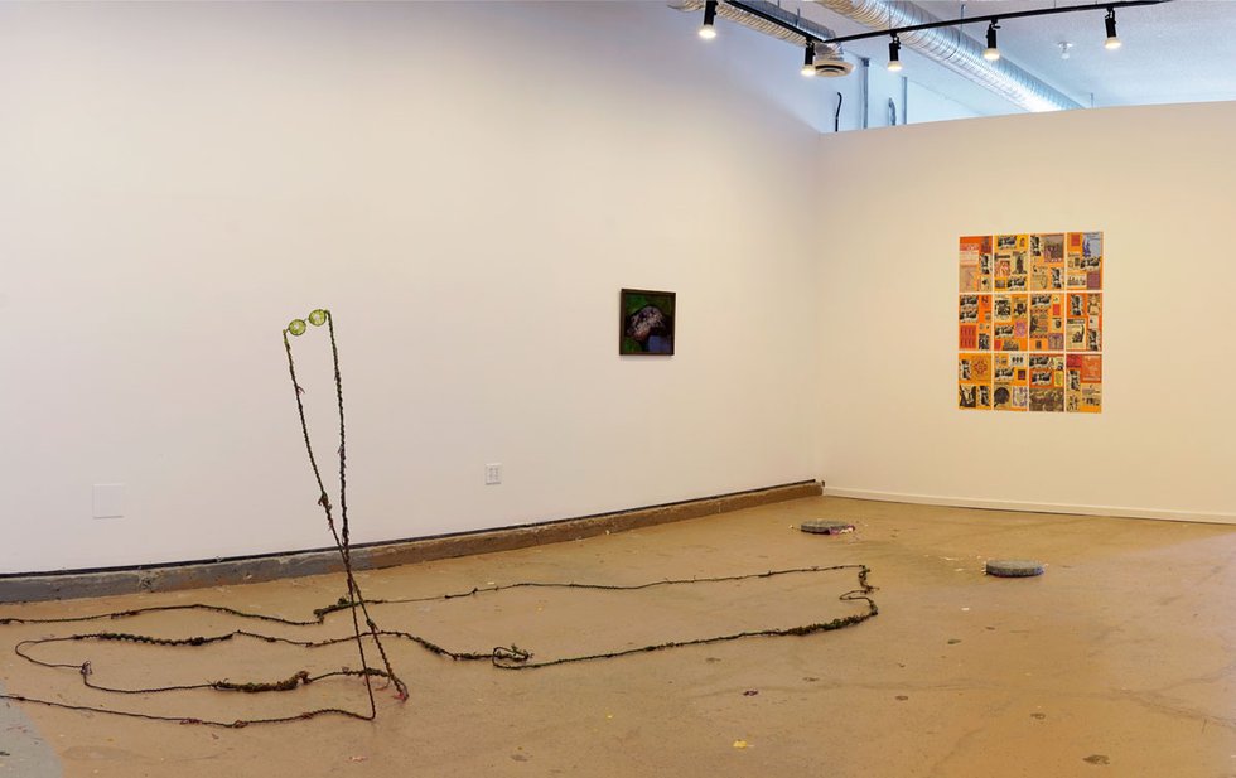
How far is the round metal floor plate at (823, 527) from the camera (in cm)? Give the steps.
Edge pixels: (798, 527), (854, 527)
True size ~ 36.0 cm
Size in pixels = 854 - 798 = 56 px
Focal length ~ 1130 px
Depth = focal length * true size / size in pixels = 1130 * 36.0 / 56 = 726.4 cm
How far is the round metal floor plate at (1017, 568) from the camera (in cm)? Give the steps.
Edge pixels: (984, 569), (1044, 569)
True size ~ 32.4 cm
Size in pixels = 1044 - 984 = 60 px
Depth = focal length * true size / size in pixels = 1130 * 32.4 / 60 = 610.2 cm
